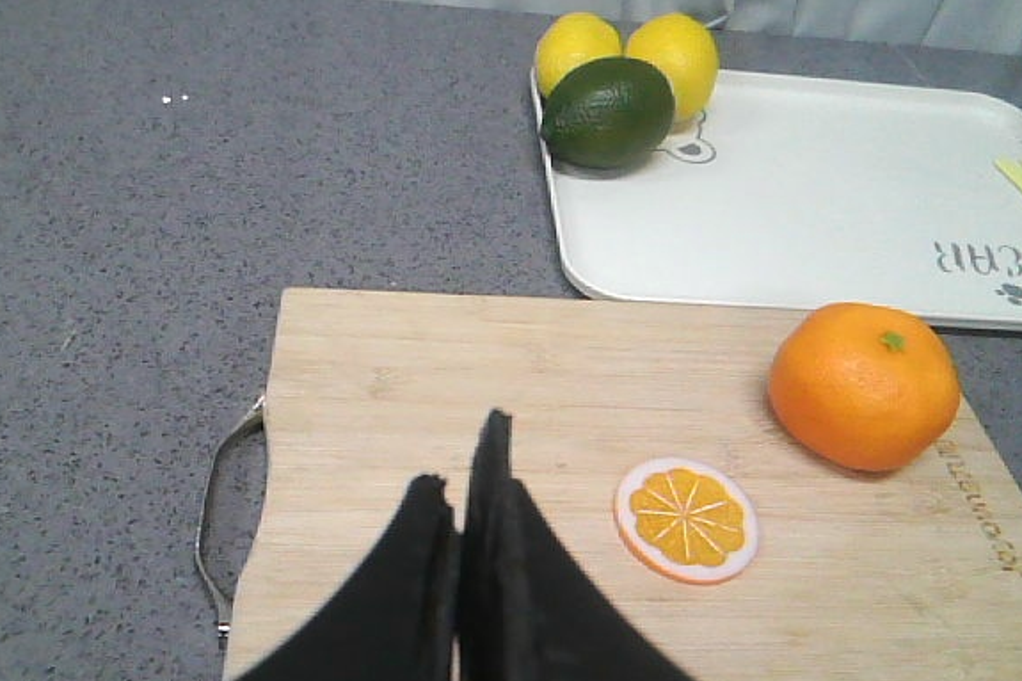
The estimated depth of the wooden cutting board seen at [878, 633] from the camera is 32.6 cm.
To fit around the orange slice seen at [685, 518], the fingers should spread 5.8 cm.
